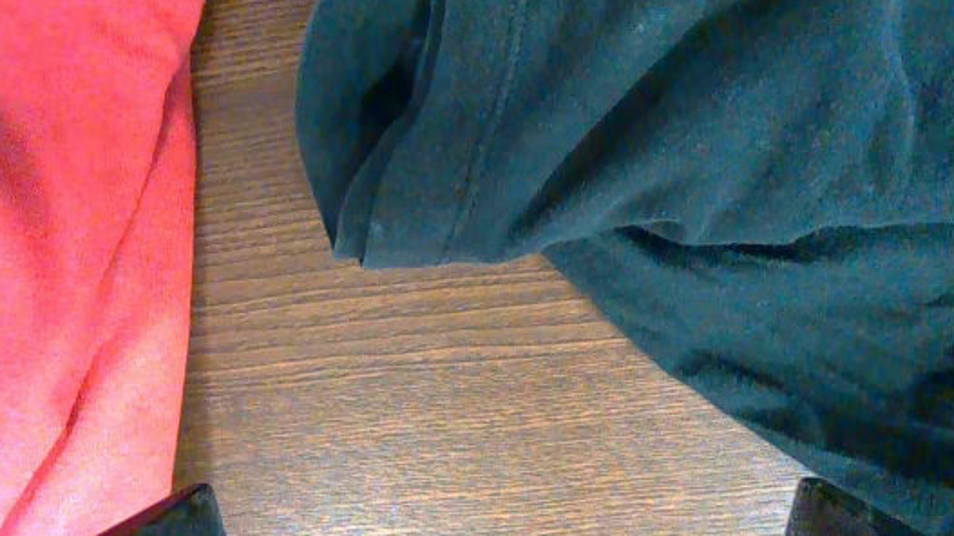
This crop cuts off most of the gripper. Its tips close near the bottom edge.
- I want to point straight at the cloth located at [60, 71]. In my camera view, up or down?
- up
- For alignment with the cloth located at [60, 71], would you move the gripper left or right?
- left
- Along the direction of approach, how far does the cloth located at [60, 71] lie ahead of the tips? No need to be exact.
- 13cm
